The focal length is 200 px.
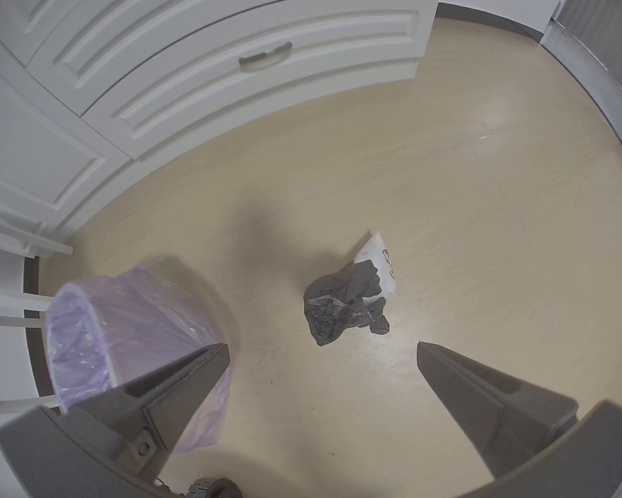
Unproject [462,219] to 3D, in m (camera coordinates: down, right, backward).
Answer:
(-0.059, 0.305, -0.348)

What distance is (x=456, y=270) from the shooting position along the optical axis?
0.330 meters

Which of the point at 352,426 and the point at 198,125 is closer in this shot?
the point at 352,426

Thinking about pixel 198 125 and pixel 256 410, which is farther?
pixel 198 125

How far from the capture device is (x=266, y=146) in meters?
0.441

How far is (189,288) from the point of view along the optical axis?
1.272 ft

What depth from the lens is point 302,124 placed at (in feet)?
1.454

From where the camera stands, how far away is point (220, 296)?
0.376m

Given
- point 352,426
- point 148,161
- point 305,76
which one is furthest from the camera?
point 148,161

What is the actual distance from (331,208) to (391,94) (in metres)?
0.376

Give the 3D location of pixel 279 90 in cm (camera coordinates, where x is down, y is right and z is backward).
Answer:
(-36.9, -7.6, -40.2)

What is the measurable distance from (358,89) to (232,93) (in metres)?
0.324

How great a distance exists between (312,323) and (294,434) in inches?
11.02

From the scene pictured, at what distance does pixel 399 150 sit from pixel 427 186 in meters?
0.100

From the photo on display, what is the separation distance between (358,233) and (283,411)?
1.170 feet

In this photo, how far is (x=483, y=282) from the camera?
1.038 ft

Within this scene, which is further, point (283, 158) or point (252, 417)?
point (283, 158)

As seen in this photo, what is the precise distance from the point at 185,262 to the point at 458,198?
59.5 centimetres

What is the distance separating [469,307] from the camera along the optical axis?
1.022ft

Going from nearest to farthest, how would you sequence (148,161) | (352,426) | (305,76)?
(352,426)
(305,76)
(148,161)

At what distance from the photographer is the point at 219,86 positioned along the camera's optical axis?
0.338 metres

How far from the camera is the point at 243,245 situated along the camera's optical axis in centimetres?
39.2

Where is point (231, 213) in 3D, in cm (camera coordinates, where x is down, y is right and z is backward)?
(-7.4, -16.7, -41.2)
